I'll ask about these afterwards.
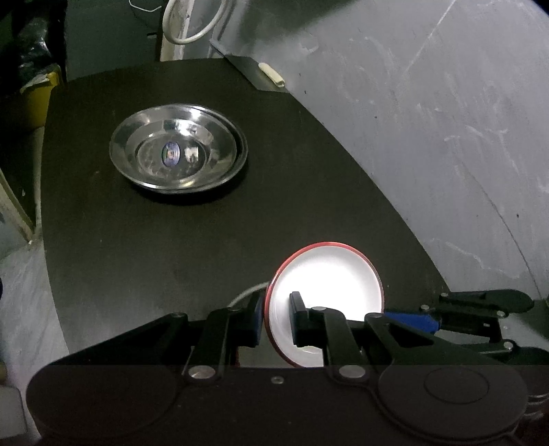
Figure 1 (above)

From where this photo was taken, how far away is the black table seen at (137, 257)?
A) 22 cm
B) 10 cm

A

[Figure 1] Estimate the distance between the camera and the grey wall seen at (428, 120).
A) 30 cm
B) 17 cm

A

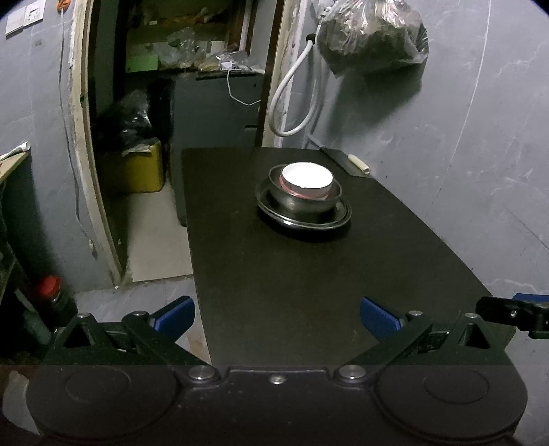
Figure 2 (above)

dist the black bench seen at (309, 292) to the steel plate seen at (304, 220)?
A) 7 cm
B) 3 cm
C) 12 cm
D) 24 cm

C

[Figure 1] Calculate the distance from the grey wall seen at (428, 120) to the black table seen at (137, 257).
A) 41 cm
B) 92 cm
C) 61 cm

A

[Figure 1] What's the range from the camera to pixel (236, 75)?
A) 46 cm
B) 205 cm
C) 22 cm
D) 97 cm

A

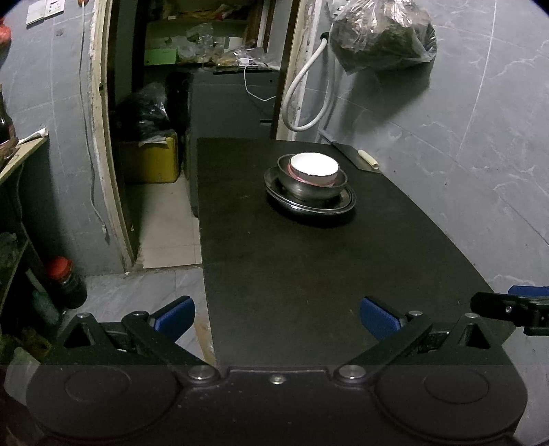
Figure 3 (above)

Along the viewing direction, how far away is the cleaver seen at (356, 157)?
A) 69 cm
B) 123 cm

A

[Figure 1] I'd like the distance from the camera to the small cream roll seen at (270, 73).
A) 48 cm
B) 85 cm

A

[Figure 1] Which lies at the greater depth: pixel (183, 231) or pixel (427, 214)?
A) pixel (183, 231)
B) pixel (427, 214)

B

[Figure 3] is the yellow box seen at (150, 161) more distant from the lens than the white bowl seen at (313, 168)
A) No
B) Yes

B

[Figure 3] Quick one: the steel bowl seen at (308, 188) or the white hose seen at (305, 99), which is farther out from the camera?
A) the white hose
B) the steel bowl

A

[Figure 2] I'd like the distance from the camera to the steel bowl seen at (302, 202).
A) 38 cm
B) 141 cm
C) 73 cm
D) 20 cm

A

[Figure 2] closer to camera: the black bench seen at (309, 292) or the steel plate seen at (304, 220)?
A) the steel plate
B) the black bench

B

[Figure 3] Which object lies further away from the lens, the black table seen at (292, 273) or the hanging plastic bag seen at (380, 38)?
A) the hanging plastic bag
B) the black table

A

